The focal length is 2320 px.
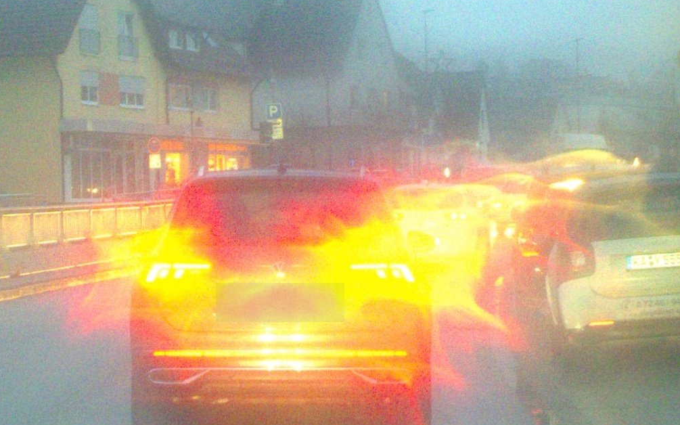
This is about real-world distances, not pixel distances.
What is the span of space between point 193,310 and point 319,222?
862 mm

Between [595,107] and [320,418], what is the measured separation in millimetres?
37566

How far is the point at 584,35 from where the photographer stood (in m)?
50.0

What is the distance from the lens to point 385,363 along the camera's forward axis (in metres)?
12.9

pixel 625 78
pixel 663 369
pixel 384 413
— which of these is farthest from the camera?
pixel 625 78

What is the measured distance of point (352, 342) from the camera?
12931 millimetres

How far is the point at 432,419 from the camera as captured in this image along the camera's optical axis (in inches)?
510

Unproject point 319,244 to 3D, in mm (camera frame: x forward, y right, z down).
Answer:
(12977, -119, 177)

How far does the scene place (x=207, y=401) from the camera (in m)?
12.9

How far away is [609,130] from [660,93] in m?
1.32

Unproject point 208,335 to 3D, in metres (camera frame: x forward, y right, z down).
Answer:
(12.92, -0.73, 0.68)

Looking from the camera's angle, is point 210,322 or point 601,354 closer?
point 210,322

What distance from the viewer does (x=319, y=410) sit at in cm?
1290

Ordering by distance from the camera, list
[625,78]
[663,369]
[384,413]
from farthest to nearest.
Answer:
[625,78], [663,369], [384,413]

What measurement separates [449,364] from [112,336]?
74.4 inches

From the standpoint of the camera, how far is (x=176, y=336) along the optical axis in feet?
42.5

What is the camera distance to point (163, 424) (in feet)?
42.5

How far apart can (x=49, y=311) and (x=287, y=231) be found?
1.40m

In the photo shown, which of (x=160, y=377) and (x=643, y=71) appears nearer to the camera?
(x=160, y=377)

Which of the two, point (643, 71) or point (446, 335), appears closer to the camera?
point (446, 335)

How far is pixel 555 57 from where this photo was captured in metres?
49.9

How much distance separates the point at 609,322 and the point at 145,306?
628cm

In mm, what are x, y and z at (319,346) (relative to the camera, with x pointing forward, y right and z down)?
(12920, -112, 744)
